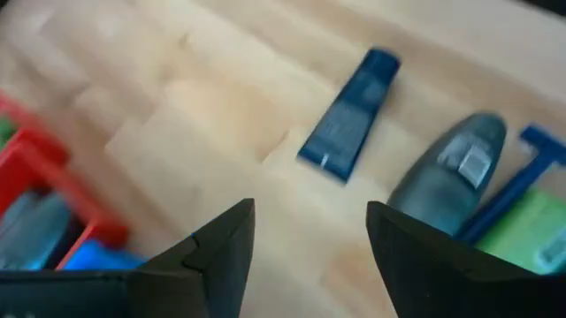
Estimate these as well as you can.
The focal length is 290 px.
Cutting the photo along a vertical line between the dark blue tube and the grey bottle @ 451,177, which half, left or right, would the dark blue tube end up in? Format: JSON
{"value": "left"}

Seen from the camera, which direction should I sweep my arm to get from the dark blue tube over to the grey bottle @ 451,177: left or right? Format: JSON
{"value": "right"}

Counting pixel rows from the top of the image, which of the grey bottle @ 451,177 or the dark blue tube has the higher row index? Format: JSON
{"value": "the grey bottle"}

